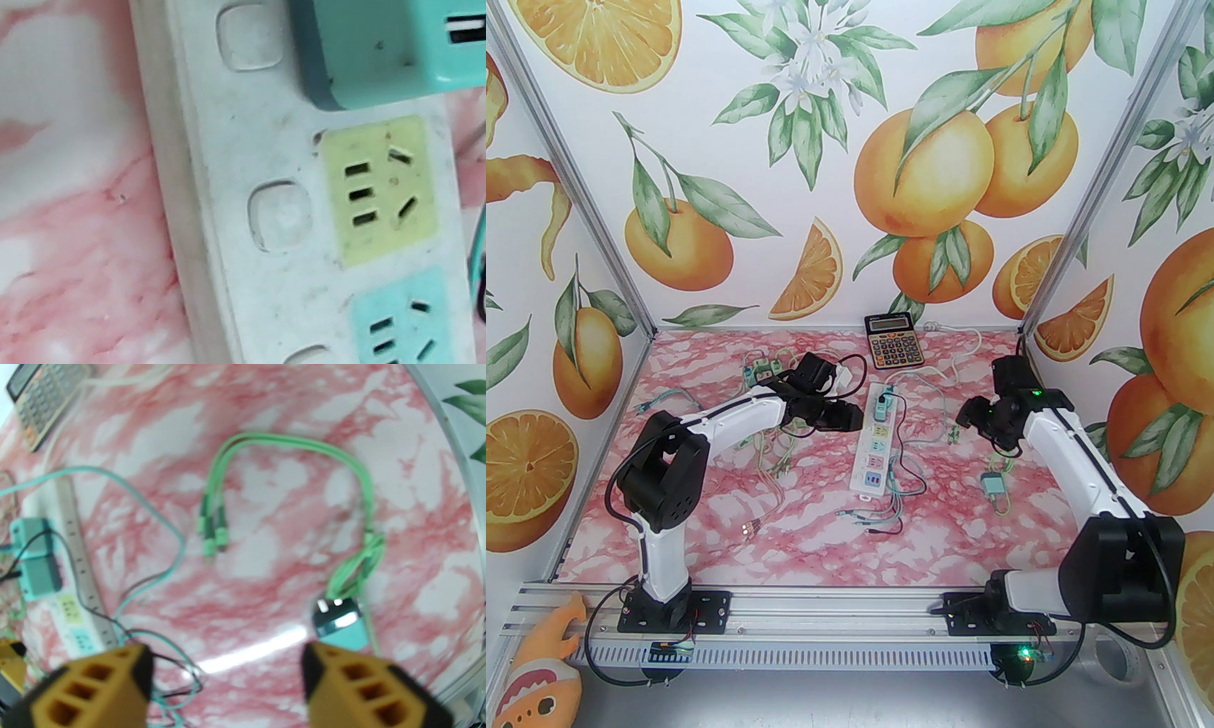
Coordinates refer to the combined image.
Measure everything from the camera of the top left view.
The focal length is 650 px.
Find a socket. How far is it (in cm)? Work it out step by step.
Location: (355, 214)
Edge pixels: (369, 123), (393, 252)
Apparent span = √((393 - 369)² + (252 - 123)²) = 131 px
Actual span ≈ 3.4 cm
Distance from the camera = focal length · actual span / apparent span = 650 · 3.4 / 131 = 16.9 cm
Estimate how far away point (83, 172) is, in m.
0.151
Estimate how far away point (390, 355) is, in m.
0.169
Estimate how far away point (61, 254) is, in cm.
14.8
